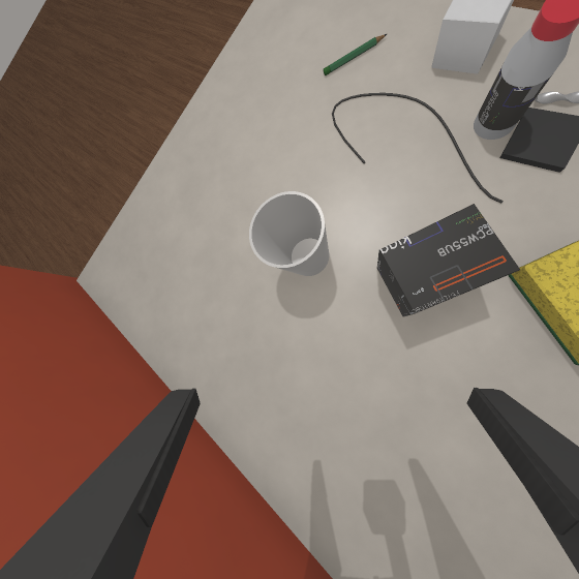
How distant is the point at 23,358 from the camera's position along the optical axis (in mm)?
287

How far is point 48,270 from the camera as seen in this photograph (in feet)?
6.39

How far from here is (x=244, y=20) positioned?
45.0 centimetres

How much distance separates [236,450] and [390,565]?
0.697 feet

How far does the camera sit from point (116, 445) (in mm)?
267

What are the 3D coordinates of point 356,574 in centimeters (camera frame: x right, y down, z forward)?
(7.5, 32.1, 27.9)

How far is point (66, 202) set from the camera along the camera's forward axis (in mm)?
1997

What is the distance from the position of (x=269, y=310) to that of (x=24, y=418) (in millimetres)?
271

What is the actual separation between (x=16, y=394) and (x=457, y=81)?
24.56 inches

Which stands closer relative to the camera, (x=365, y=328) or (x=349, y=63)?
(x=365, y=328)

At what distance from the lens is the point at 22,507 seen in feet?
0.61

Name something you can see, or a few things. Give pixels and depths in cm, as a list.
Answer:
- cup [291, 234]: 32.6 cm
- pencil [353, 55]: 36.4 cm
- bottle [527, 68]: 22.0 cm
- tile [544, 140]: 27.4 cm
- cube [469, 33]: 27.9 cm
- box [444, 262]: 22.1 cm

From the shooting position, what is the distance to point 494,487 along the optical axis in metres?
0.25

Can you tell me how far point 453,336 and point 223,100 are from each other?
0.52 meters

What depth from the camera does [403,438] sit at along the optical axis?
0.28 meters

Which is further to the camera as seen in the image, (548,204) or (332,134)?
(332,134)

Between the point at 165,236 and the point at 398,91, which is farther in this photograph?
the point at 165,236

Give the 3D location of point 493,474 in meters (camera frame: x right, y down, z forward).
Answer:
(0.210, 0.190, 0.254)
